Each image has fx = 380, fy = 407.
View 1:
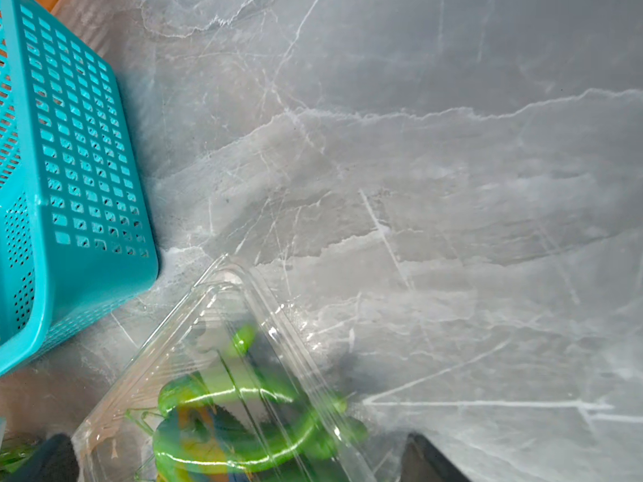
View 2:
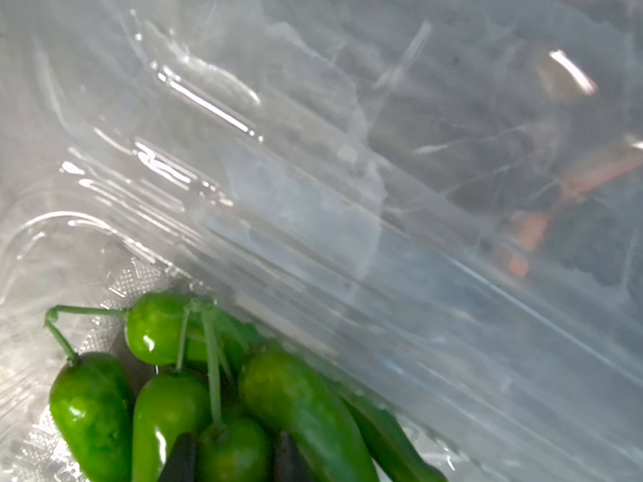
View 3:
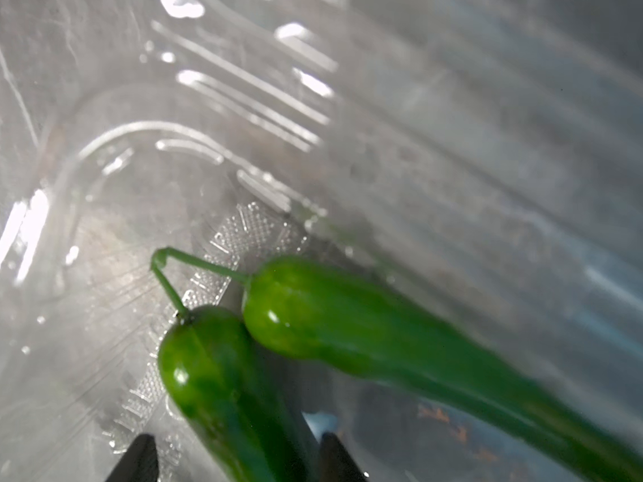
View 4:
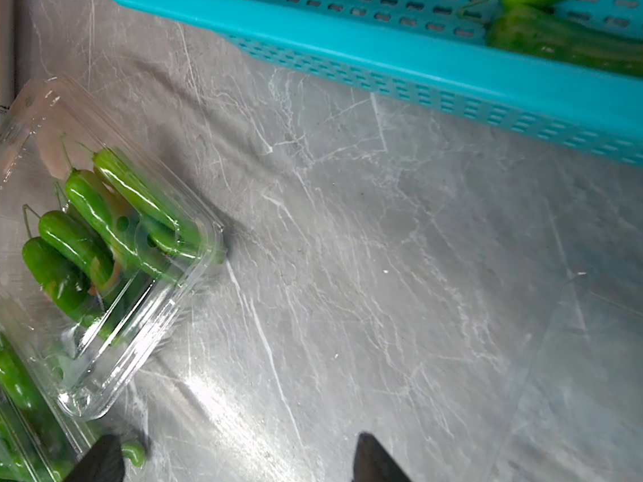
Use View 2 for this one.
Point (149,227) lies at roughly 12.4 cm from the camera.
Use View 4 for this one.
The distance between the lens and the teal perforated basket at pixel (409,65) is 12.8 cm.
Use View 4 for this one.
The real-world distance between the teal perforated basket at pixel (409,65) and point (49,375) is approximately 24.8 cm.
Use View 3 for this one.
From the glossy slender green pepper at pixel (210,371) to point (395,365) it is 4.2 cm.
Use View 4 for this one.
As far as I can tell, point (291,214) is 24.1 cm from the camera.
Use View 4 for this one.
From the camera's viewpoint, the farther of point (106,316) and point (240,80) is point (240,80).
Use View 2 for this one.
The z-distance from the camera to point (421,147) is 14.9 cm.
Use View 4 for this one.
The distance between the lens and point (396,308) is 22.3 cm.
